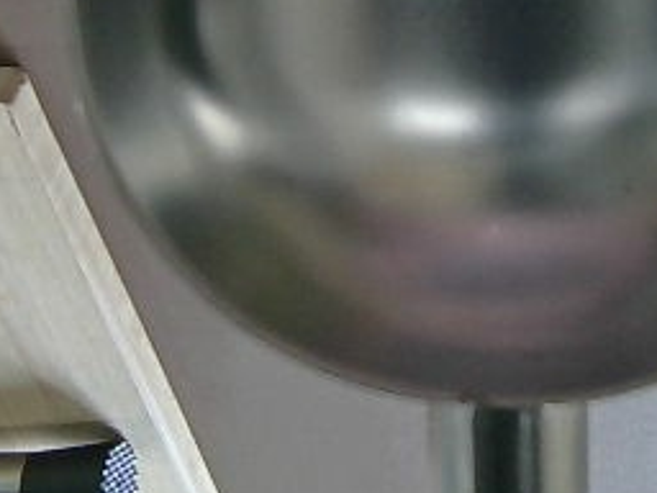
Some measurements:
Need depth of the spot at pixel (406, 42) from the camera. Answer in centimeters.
14.1 cm

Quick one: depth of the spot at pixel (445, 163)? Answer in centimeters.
14.1 cm

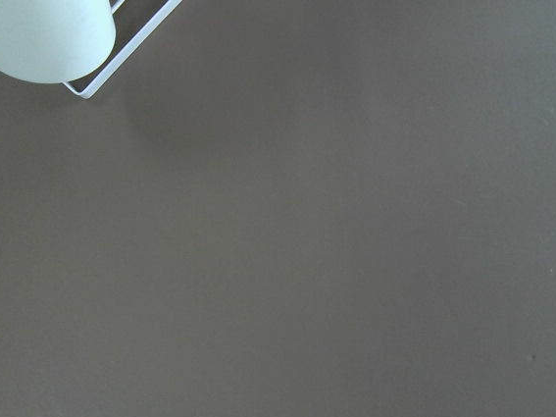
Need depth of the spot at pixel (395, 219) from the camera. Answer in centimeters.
35.4 cm

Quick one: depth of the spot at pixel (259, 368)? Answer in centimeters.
34.9 cm

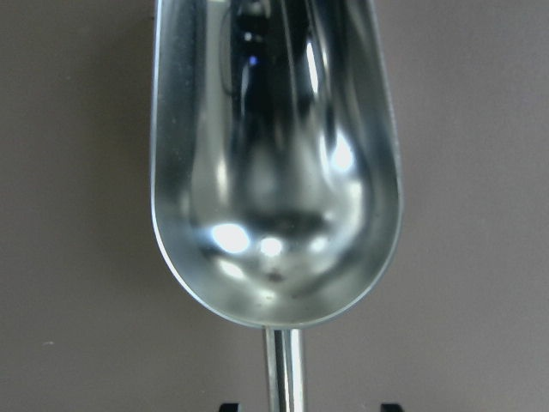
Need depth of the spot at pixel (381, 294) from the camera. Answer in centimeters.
19.9 cm

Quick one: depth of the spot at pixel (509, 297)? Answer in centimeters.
19.3 cm

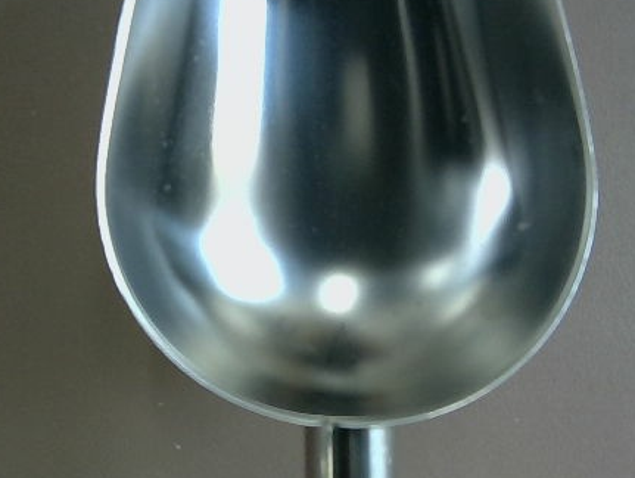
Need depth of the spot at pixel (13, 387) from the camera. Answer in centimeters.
19.3 cm

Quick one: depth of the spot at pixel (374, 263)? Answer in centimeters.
15.5 cm

